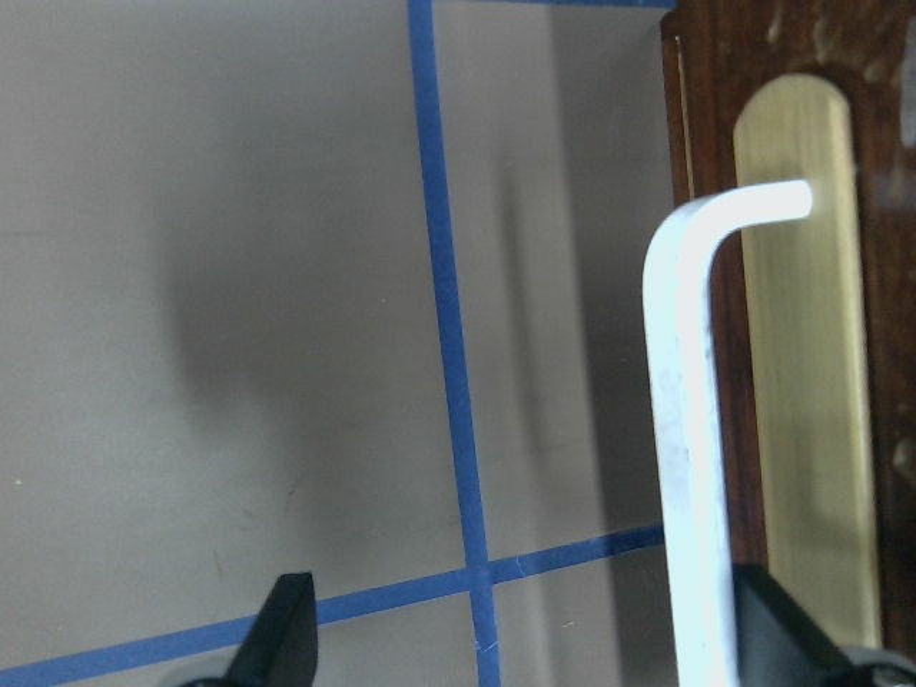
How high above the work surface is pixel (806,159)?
~5.0 inches
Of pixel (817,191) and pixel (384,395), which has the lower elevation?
pixel (384,395)
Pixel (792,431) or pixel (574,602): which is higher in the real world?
pixel (792,431)
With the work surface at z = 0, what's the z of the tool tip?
~4.6 inches
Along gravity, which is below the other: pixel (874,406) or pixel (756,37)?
pixel (756,37)
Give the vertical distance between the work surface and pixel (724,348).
~3.5 inches
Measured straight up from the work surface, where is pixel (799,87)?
~4.8 inches
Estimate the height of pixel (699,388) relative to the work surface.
~5.6 inches
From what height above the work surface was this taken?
~10.4 inches
